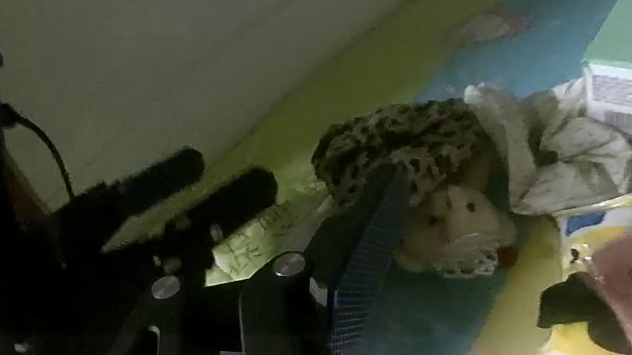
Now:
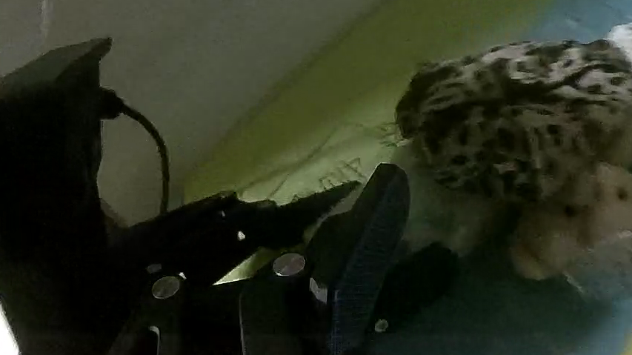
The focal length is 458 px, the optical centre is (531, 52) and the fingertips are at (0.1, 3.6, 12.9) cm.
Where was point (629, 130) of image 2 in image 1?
[478, 161]
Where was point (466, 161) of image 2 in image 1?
[356, 190]
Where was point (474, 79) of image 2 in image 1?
[361, 132]
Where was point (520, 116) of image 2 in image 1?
[391, 154]
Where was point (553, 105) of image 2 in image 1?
[419, 148]
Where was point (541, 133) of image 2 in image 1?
[406, 165]
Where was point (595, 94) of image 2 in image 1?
[448, 137]
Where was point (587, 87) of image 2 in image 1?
[443, 133]
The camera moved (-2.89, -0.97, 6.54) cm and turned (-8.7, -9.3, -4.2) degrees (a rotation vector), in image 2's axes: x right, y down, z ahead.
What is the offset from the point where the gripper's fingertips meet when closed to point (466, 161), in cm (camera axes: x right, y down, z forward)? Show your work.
In image 1: (356, 190)
Lens distortion: too large to triangulate
Depth ≈ 13.9 cm
Right of the camera = (x − centre x) × depth / focal length = (466 − 531) × 13.9 / 458 = -2.0 cm
Down from the camera = (y − centre y) × depth / focal length = (161 − 52) × 13.9 / 458 = 3.3 cm
Offset = (right, down, depth) − fingertips = (-2.0, 3.3, 13.9) − (0.1, 3.6, 12.9) = (-2.1, -0.3, 1.0) cm
Between the fingers? maybe
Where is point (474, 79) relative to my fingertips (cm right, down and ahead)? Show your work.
In image 1: (361, 132)
Lens distortion: too large to triangulate
Depth ≈ 15.7 cm
Right of the camera = (x − centre x) × depth / focal length = (474 − 531) × 15.7 / 458 = -2.0 cm
Down from the camera = (y − centre y) × depth / focal length = (79 − 52) × 15.7 / 458 = 0.9 cm
Offset = (right, down, depth) − fingertips = (-2.0, 0.9, 15.7) − (0.1, 3.6, 12.9) = (-2.1, -2.7, 2.8) cm
Between the fingers? no
